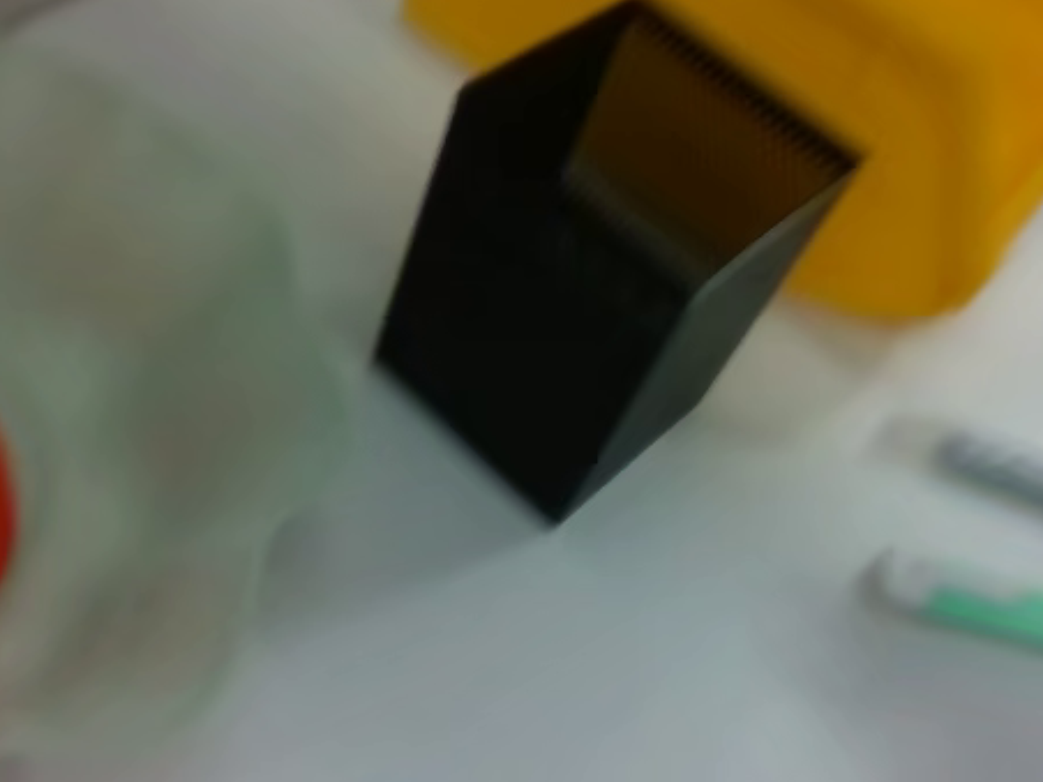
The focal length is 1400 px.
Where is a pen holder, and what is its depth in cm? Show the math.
Position in the image: (626, 197)
Edges: (451, 425), (717, 56)
Apparent size = √((717 - 451)² + (425 - 56)²) = 455 px
Actual size ≈ 11.9 cm
Distance = focal length · actual size / apparent size = 1400 · 11.9 / 455 = 36.6 cm
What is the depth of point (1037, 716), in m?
0.379
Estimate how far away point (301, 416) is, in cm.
32.6
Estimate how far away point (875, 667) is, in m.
0.376
